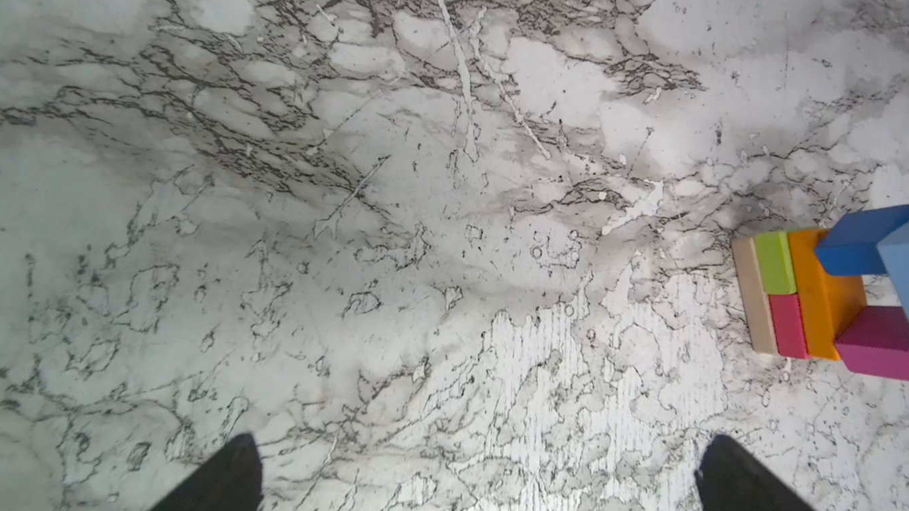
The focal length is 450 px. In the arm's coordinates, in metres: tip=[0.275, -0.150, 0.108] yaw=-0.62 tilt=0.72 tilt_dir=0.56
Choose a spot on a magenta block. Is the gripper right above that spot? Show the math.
Magenta block: pixel (881, 344)
Going straight down, the gripper lands at: (396, 379)
Gap right in the image ≈ 0.198 m
Gap up in the image ≈ 0.012 m
Image right, in the arm's axes = (cos(yaw), sin(yaw)) = (cos(-0.62), sin(-0.62)) = (0.814, -0.581)
Image up, in the arm's axes = (-sin(yaw), cos(yaw)) = (0.581, 0.814)
Move = gap right * image right + gap up * image up = 0.198 * (0.814, -0.581) + 0.012 * (0.581, 0.814) = (0.168, -0.105) m
Target = tip + move = (0.275, -0.150) + (0.168, -0.105) = (0.443, -0.255) m
Distance to move = sqrt(0.168^2 + (-0.105)^2) = 0.198 m
Lined up (within 0.02 m)? 0.198 >= 0.02, so no
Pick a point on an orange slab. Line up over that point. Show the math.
Orange slab: pixel (815, 305)
Going straight down, the gripper lands at: (396, 379)
Gap right in the image ≈ 0.194 m
Gap up in the image ≈ 0.028 m
Image right, in the arm's axes = (cos(yaw), sin(yaw)) = (cos(-0.62), sin(-0.62)) = (0.814, -0.581)
Image up, in the arm's axes = (-sin(yaw), cos(yaw)) = (0.581, 0.814)
Move = gap right * image right + gap up * image up = 0.194 * (0.814, -0.581) + 0.028 * (0.581, 0.814) = (0.174, -0.090) m
Target = tip + move = (0.275, -0.150) + (0.174, -0.090) = (0.449, -0.240) m
Distance to move = sqrt(0.174^2 + (-0.090)^2) = 0.196 m
Lined up already (within 0.02 m)? 0.196 >= 0.02, so no
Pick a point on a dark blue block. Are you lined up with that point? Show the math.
Dark blue block: pixel (864, 247)
Going straight down, the gripper lands at: (396, 379)
Gap right in the image ≈ 0.191 m
Gap up in the image ≈ 0.051 m
Image right, in the arm's axes = (cos(yaw), sin(yaw)) = (cos(-0.62), sin(-0.62)) = (0.814, -0.581)
Image up, in the arm's axes = (-sin(yaw), cos(yaw)) = (0.581, 0.814)
Move = gap right * image right + gap up * image up = 0.191 * (0.814, -0.581) + 0.051 * (0.581, 0.814) = (0.185, -0.069) m
Target = tip + move = (0.275, -0.150) + (0.185, -0.069) = (0.460, -0.219) m
Distance to move = sqrt(0.185^2 + (-0.069)^2) = 0.197 m
Lined up (within 0.02 m)? 0.197 >= 0.02, so no
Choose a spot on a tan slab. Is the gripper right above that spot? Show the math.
Tan slab: pixel (756, 305)
Going straight down, the gripper lands at: (396, 379)
Gap right in the image ≈ 0.191 m
Gap up in the image ≈ 0.027 m
Image right, in the arm's axes = (cos(yaw), sin(yaw)) = (cos(-0.62), sin(-0.62)) = (0.814, -0.581)
Image up, in the arm's axes = (-sin(yaw), cos(yaw)) = (0.581, 0.814)
Move = gap right * image right + gap up * image up = 0.191 * (0.814, -0.581) + 0.027 * (0.581, 0.814) = (0.171, -0.089) m
Target = tip + move = (0.275, -0.150) + (0.171, -0.089) = (0.446, -0.239) m
Distance to move = sqrt(0.171^2 + (-0.089)^2) = 0.193 m
Lined up (within 0.02 m)? 0.193 >= 0.02, so no
